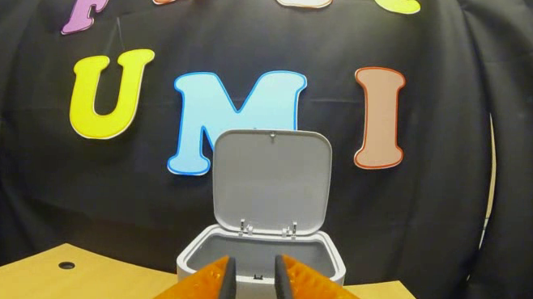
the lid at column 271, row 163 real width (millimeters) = 197
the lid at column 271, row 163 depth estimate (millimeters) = 416
